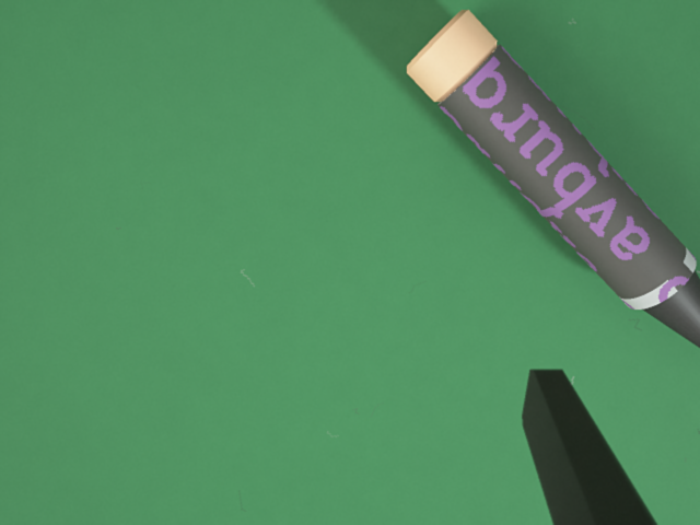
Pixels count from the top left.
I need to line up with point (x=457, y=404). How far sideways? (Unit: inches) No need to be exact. right by 2 inches
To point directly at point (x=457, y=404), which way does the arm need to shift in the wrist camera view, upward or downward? down
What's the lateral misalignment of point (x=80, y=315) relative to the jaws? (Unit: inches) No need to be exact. left by 2 inches
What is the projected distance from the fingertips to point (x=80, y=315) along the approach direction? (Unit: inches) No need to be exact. roughly 3 inches
